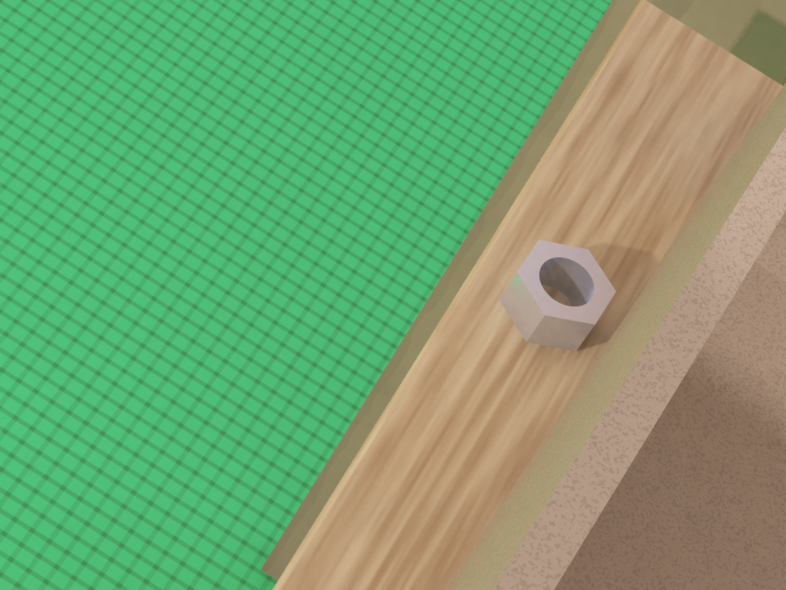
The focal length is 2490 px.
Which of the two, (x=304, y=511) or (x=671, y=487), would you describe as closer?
(x=671, y=487)

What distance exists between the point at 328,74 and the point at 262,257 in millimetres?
176

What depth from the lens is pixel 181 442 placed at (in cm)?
151.8

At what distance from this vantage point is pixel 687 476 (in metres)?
0.843

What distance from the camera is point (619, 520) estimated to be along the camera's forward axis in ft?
2.700

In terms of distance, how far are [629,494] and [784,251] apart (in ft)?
0.413

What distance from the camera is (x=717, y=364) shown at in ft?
2.878

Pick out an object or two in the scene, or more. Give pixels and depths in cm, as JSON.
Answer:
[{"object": "nut", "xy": [569, 280], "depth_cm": 87.0}]

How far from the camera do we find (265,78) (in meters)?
1.712

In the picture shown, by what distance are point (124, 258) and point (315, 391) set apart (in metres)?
0.148

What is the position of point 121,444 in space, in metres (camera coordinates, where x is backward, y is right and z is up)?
(-1.503, -0.164, -0.090)

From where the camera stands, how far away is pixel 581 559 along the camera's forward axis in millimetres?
809

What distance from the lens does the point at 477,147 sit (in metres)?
1.743

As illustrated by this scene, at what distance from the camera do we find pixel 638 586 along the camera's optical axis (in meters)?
0.810

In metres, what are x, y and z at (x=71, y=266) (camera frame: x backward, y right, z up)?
(-1.565, -0.202, 0.018)

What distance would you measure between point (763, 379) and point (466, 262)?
0.372 m

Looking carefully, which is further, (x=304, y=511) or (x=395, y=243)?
(x=395, y=243)

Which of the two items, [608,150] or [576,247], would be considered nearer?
[576,247]
